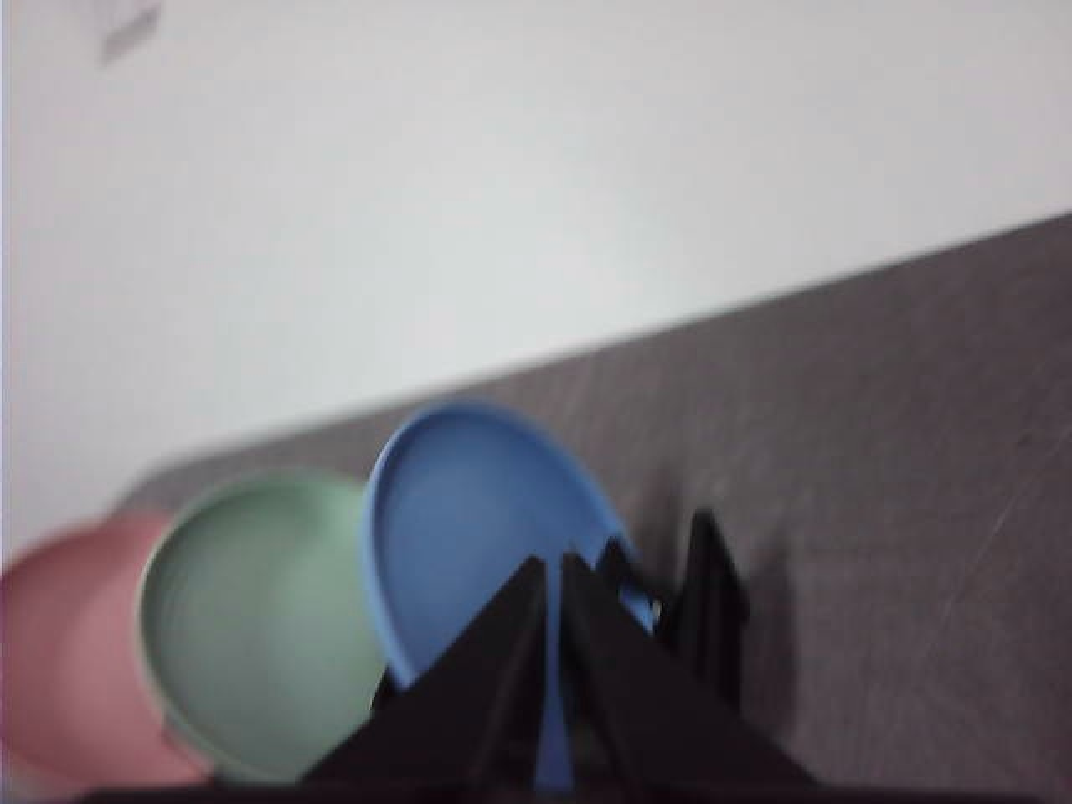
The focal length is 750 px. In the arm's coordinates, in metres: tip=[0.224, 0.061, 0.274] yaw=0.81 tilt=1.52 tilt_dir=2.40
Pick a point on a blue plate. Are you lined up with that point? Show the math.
Blue plate: at (469, 511)
Spot straight below the gripper: below the picture
Error right in the picture ≈ -0.097 m
Error up in the picture ≈ 0.235 m
Picture right, in the arm's axes = (cos(yaw), sin(yaw)) = (cos(0.81), sin(0.81)) = (0.689, 0.724)
Picture up, in the arm's axes = (-sin(yaw), cos(yaw)) = (-0.724, 0.689)
Move = error right × picture right + error up × picture up = -0.097 × (0.689, 0.724) + 0.235 × (-0.724, 0.689) = (-0.237, 0.092) m
New position = tip + move = (0.224, 0.061) + (-0.237, 0.092) = (-0.013, 0.153) m
Distance to move = √((-0.237)² + 0.092²) = 0.254 m
Lined up (within 0.02 m)? 0.254 ≥ 0.02, so no
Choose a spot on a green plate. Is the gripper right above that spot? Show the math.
Green plate: at (262, 628)
Spot straight below the gripper: below the picture
Error right in the picture ≈ -0.245 m
Error up in the picture ≈ 0.244 m
Picture right, in the arm's axes = (cos(yaw), sin(yaw)) = (cos(0.81), sin(0.81)) = (0.689, 0.724)
Picture up, in the arm's axes = (-sin(yaw), cos(yaw)) = (-0.724, 0.689)
Move = error right × picture right + error up × picture up = -0.245 × (0.689, 0.724) + 0.244 × (-0.724, 0.689) = (-0.345, -0.009) m
New position = tip + move = (0.224, 0.061) + (-0.345, -0.009) = (-0.121, 0.052) m
Distance to move = √((-0.345)² + (-0.009)²) = 0.345 m
Lined up (within 0.02 m)? 0.345 ≥ 0.02, so no
